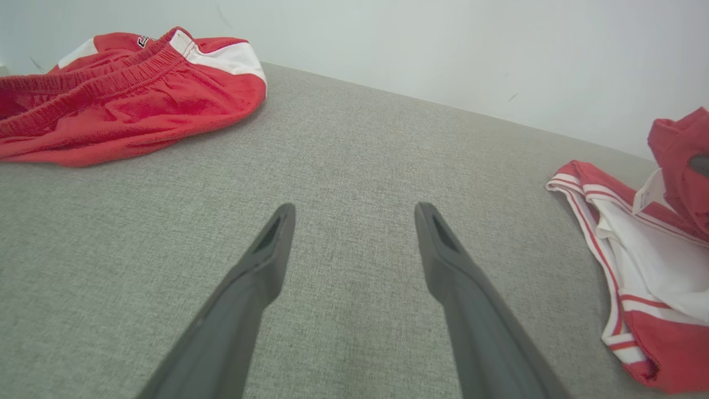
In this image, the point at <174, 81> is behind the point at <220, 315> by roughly 182 mm.
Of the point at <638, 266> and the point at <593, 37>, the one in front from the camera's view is the point at <638, 266>.
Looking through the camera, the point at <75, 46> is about 611 mm away.
